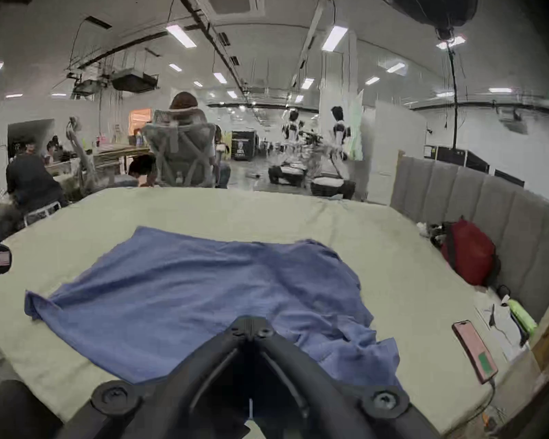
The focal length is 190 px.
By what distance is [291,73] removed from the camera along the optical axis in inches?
249.96

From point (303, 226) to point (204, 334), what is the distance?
505 millimetres

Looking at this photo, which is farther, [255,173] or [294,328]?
[255,173]

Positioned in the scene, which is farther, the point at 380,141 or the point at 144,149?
the point at 380,141

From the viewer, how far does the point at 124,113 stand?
526.8 cm

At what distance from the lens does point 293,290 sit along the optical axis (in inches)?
13.61

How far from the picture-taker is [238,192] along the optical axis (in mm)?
1067

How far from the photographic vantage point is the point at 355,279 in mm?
361

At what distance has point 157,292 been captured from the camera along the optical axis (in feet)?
0.98

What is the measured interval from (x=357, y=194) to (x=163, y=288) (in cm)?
364.5

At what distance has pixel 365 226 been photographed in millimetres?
749

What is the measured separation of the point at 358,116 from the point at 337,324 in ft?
12.84

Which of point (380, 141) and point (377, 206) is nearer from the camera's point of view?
point (377, 206)

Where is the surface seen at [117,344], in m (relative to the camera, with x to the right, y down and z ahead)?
(-0.219, 0.177, 0.175)

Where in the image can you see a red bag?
(469, 251)

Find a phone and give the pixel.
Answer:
[474, 351]

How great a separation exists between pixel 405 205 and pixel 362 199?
2354 mm

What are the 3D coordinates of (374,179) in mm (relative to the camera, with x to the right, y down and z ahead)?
(1643, -668, 2927)

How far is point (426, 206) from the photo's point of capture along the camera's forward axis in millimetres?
798
